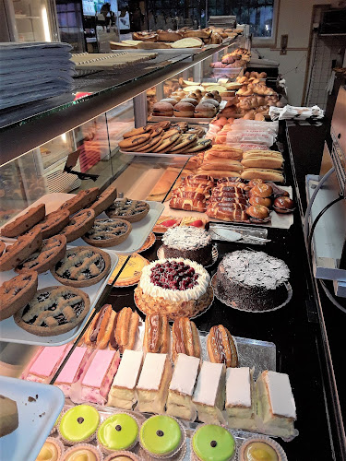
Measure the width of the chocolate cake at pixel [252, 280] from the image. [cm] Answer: 18 centimetres or so.
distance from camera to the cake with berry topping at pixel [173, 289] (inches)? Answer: 53 inches from the camera.
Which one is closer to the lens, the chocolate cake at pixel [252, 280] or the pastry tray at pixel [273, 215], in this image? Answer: The chocolate cake is the nearer one.
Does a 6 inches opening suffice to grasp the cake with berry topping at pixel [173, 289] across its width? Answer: No
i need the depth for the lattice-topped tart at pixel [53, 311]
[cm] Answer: Somewhere near 93 centimetres.
